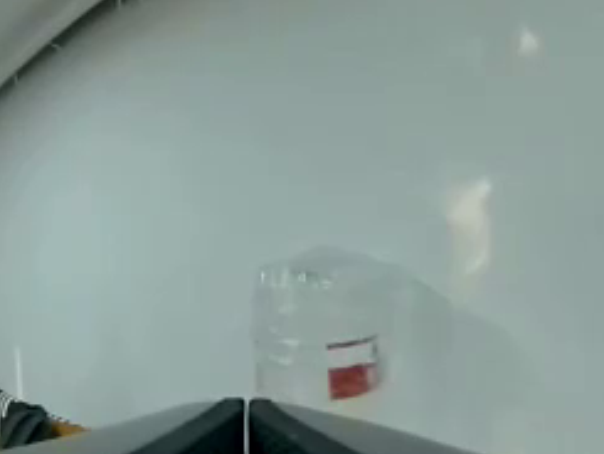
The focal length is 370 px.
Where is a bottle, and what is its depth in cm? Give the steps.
Pixel: (324, 321)
Edges: (255, 326), (378, 333)
Apparent span = sqrt((378 - 255)^2 + (333 - 326)^2) = 123 px
Actual span ≈ 22.3 cm
Distance = focal length * actual span / apparent span = 370 * 22.3 / 123 = 67.1 cm
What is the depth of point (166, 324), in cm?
123.4
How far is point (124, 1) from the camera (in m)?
1.60
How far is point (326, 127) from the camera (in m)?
1.00
